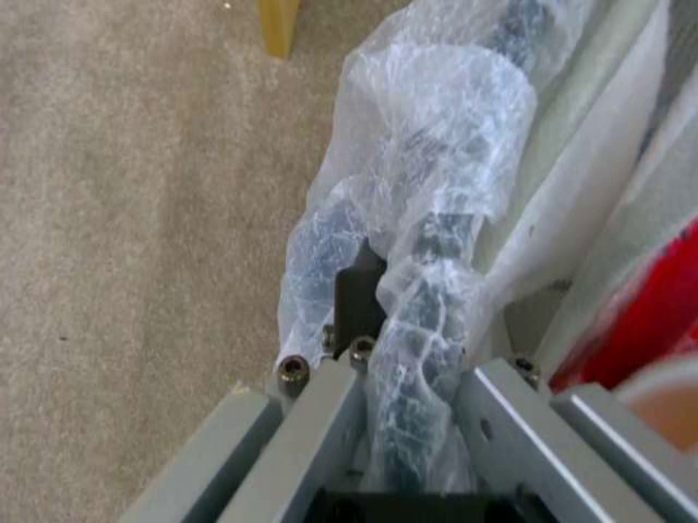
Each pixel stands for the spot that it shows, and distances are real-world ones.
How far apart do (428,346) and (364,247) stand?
0.054 meters

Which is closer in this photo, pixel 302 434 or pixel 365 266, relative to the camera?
pixel 302 434

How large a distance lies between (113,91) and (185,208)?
128mm

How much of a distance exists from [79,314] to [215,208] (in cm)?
14.8

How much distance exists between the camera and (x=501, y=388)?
8.7cm

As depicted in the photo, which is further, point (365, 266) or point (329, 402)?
point (365, 266)

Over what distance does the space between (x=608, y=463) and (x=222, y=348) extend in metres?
0.313

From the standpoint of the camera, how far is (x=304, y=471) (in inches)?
2.75

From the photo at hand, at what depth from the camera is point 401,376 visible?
0.094 metres

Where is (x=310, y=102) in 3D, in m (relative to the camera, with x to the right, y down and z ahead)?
(-0.039, -0.128, 0.379)

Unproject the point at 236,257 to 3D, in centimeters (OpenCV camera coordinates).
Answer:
(-10.9, -0.3, 34.8)

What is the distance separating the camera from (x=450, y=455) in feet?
0.314

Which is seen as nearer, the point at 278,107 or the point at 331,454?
the point at 331,454

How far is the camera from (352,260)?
0.476 ft

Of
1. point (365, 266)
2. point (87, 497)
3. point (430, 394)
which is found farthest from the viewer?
point (87, 497)

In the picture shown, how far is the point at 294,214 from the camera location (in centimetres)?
35.8

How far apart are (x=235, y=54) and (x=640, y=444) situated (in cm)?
41.2

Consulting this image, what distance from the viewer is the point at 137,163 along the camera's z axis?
0.359 m

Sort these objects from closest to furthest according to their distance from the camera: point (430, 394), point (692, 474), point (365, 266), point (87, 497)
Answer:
point (692, 474)
point (430, 394)
point (365, 266)
point (87, 497)

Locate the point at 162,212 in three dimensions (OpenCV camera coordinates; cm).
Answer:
(-18.4, -3.7, 35.2)

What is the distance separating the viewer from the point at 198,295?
13.43 inches

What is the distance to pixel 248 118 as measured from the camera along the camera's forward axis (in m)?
0.372
